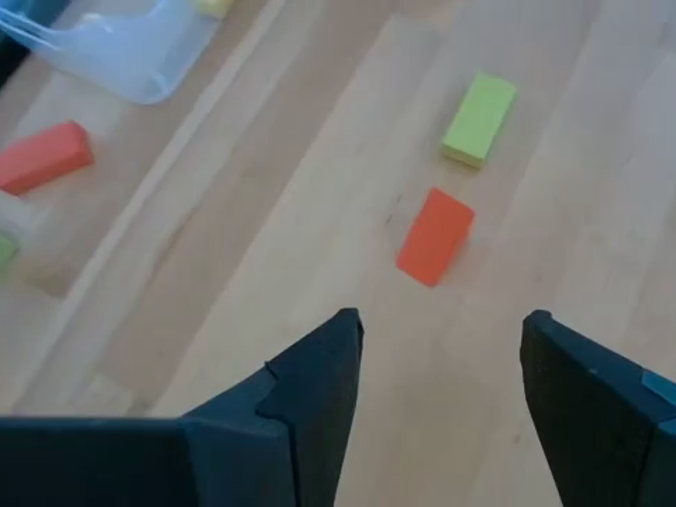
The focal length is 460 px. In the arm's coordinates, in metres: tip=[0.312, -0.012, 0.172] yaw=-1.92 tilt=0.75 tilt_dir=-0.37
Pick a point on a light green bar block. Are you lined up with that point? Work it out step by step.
Light green bar block: at (489, 99)
Going straight down, the gripper lands at: (406, 405)
Gap right in the image ≈ 0.058 m
Gap up in the image ≈ 0.199 m
Image right, in the arm's axes = (cos(yaw), sin(yaw)) = (cos(-1.92), sin(-1.92)) = (-0.342, -0.940)
Image up, in the arm's axes = (-sin(yaw), cos(yaw)) = (0.940, -0.342)
Move = gap right × image right + gap up × image up = 0.058 × (-0.342, -0.940) + 0.199 × (0.940, -0.342) = (0.167, -0.123) m
New position = tip + move = (0.312, -0.012) + (0.167, -0.123) = (0.479, -0.135) m
Distance to move = √(0.167² + (-0.123)²) = 0.207 m
Lined up (within 0.02 m)? 0.207 ≥ 0.02, so no
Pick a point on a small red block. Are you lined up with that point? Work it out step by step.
Small red block: at (47, 155)
Going straight down, the gripper lands at: (406, 405)
Gap right in the image ≈ -0.247 m
Gap up in the image ≈ 0.163 m
Image right, in the arm's axes = (cos(yaw), sin(yaw)) = (cos(-1.92), sin(-1.92)) = (-0.342, -0.940)
Image up, in the arm's axes = (-sin(yaw), cos(yaw)) = (0.940, -0.342)
Move = gap right × image right + gap up × image up = -0.247 × (-0.342, -0.940) + 0.163 × (0.940, -0.342) = (0.238, 0.176) m
New position = tip + move = (0.312, -0.012) + (0.238, 0.176) = (0.550, 0.164) m
Distance to move = √(0.238² + 0.176²) = 0.296 m
Lined up (within 0.02 m)? 0.296 ≥ 0.02, so no
